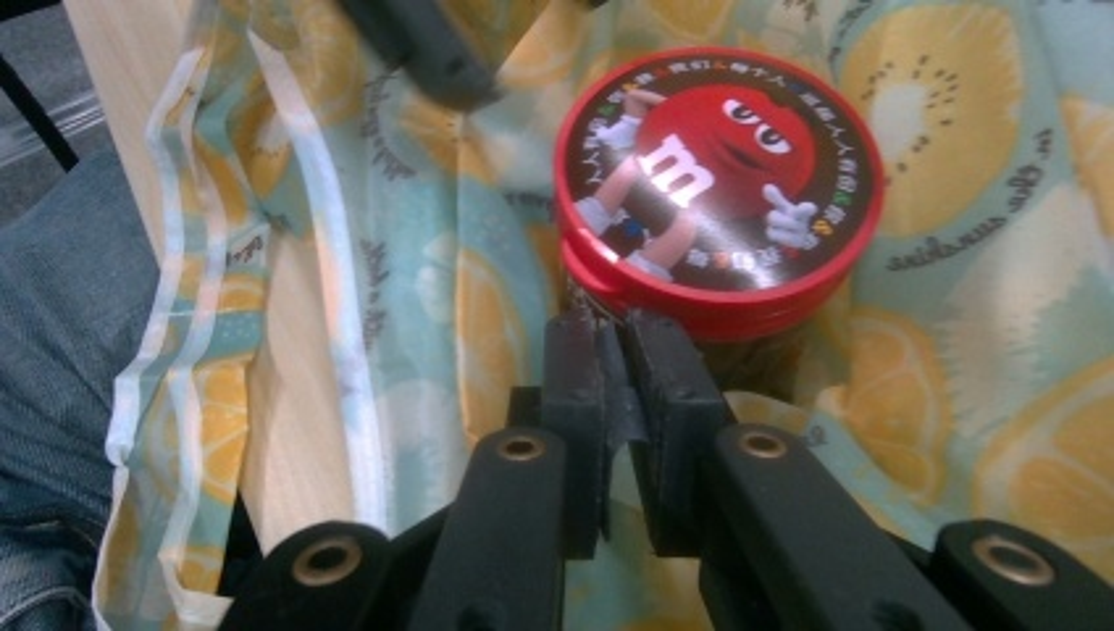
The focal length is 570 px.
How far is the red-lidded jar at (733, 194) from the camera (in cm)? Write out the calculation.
True size ≈ 6.1 cm
Edge pixels: (558, 194), (881, 194)
Size in pixels = 881 - 558 = 323 px
Distance = focal length × true size / size in pixels = 570 × 6.1 / 323 = 10.8 cm
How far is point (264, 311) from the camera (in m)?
0.182
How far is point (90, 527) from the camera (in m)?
0.207
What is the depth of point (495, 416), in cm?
10.3
